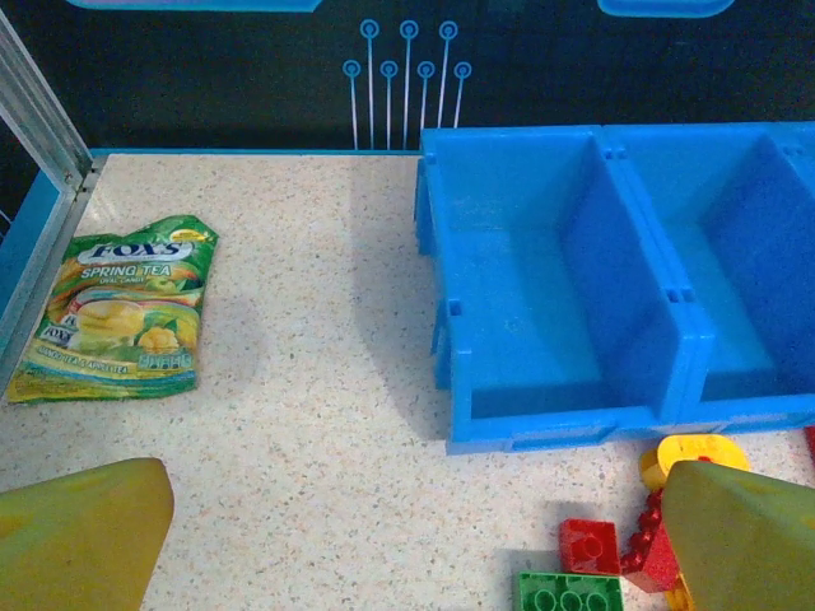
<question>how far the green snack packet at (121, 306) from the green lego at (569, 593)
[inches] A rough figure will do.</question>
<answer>15</answer>
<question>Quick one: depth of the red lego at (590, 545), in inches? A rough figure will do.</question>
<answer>13</answer>
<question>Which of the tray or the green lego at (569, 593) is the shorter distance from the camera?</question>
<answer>green lego</answer>
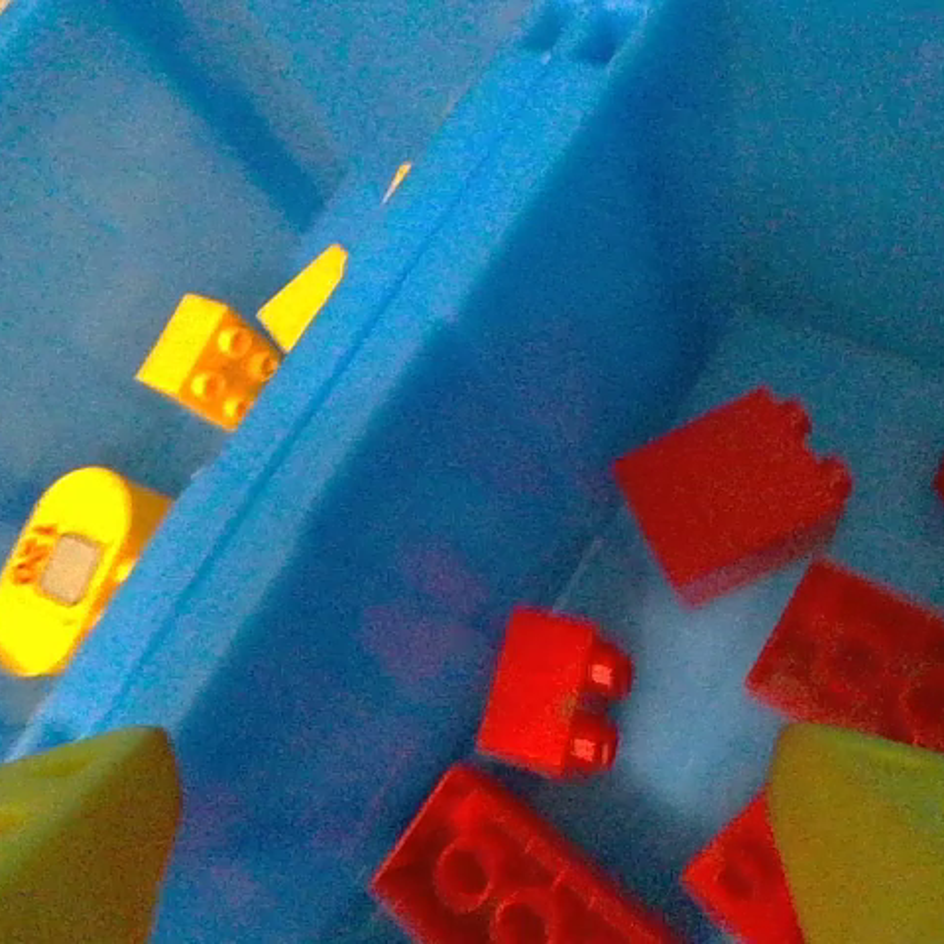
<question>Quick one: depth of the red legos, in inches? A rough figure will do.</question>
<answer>7</answer>
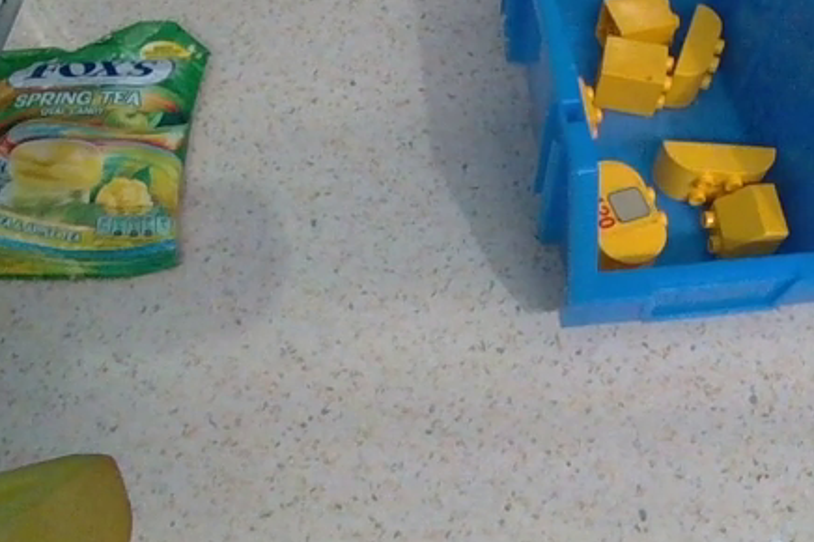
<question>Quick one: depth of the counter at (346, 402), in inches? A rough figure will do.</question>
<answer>14</answer>
